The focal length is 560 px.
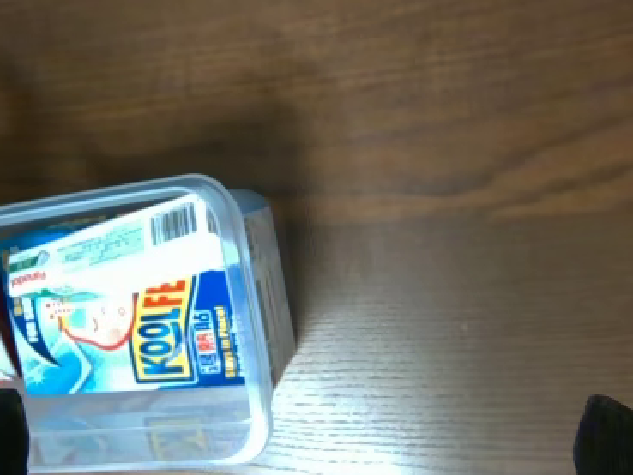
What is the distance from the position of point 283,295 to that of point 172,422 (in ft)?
0.314

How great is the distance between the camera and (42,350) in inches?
13.50

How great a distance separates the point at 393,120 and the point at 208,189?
124mm

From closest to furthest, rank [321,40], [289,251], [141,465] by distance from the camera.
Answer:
[141,465]
[321,40]
[289,251]

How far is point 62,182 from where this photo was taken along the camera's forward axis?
1.178 feet

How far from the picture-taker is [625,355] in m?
0.304

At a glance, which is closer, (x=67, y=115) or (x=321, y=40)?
(x=321, y=40)

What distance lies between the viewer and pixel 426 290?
0.320 metres

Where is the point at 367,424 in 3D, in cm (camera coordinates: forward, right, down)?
(33.9, 3.1, 11.3)

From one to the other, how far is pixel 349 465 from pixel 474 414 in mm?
84

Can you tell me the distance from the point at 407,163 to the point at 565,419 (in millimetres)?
168

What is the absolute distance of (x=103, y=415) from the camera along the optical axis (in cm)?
33.5

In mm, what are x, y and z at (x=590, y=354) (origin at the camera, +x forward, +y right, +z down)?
(307, 149, 64)

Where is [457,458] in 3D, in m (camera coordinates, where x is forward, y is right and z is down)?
(0.331, 0.083, 0.130)

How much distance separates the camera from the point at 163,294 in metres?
0.316

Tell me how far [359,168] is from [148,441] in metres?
0.192

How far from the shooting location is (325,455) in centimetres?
34.8

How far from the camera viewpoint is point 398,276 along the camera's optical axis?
0.323 meters

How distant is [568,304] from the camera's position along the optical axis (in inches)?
12.04

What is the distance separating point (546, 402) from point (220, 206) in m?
0.215

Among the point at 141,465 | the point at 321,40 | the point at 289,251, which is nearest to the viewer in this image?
the point at 141,465

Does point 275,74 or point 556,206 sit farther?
point 275,74

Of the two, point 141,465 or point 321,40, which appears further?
point 321,40
